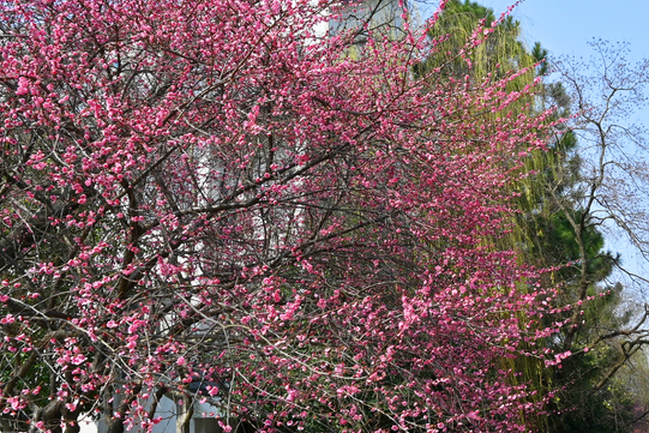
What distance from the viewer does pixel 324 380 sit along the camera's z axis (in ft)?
21.2

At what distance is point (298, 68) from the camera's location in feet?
22.4

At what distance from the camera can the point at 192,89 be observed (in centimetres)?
709

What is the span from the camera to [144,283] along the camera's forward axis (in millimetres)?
6868

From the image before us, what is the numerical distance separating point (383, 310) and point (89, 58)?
321cm

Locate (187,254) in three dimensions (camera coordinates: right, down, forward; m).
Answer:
(-1.08, 0.30, 6.91)

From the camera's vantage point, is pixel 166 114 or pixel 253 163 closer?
pixel 166 114

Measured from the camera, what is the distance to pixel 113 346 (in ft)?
20.7

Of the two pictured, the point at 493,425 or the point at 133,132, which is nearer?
the point at 133,132

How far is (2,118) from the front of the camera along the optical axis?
7.01 m

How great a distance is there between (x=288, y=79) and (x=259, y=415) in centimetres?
296

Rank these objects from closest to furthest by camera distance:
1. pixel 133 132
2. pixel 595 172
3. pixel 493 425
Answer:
pixel 133 132 → pixel 493 425 → pixel 595 172

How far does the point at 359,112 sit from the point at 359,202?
0.93 meters

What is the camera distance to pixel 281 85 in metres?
6.90

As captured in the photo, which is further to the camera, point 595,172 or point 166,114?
point 595,172

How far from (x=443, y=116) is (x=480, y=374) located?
2.57 meters

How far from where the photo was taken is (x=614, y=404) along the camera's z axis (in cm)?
2488

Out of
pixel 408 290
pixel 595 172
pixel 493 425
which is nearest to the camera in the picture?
pixel 408 290

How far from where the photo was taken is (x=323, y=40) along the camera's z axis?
7.68 metres

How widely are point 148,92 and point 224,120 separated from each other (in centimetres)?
92

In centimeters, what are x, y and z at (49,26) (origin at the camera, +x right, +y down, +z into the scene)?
(-230, -161, 726)

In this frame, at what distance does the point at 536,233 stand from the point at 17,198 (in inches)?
445

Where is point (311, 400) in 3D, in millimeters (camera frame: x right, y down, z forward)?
(-110, 1751, 8302)
